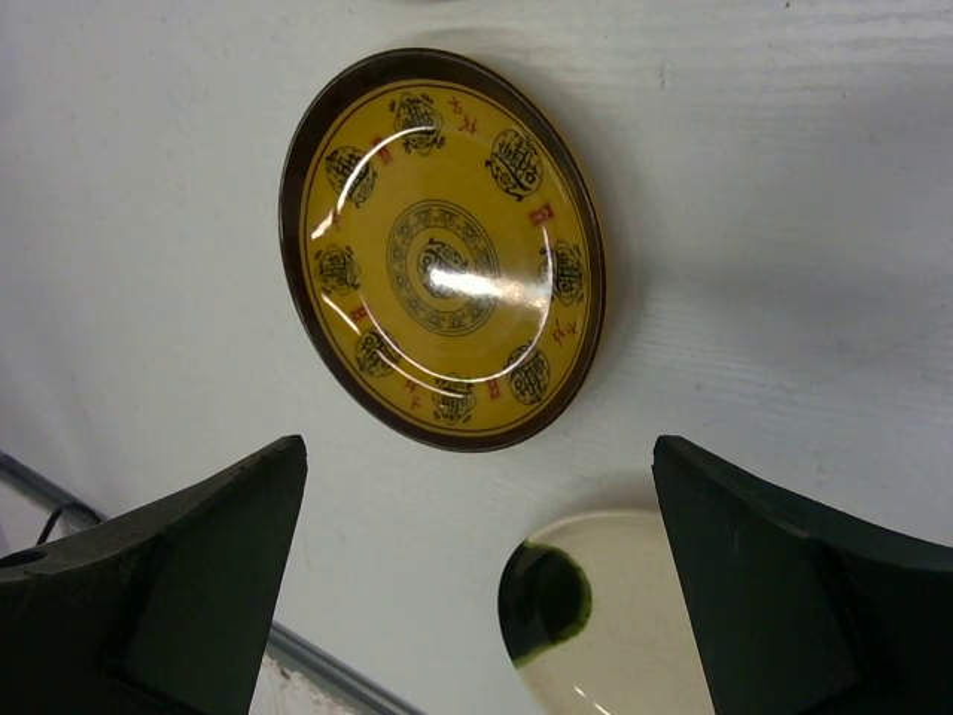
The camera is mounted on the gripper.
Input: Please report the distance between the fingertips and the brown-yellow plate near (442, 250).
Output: ~10.6 cm
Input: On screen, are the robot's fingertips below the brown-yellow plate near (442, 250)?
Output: yes
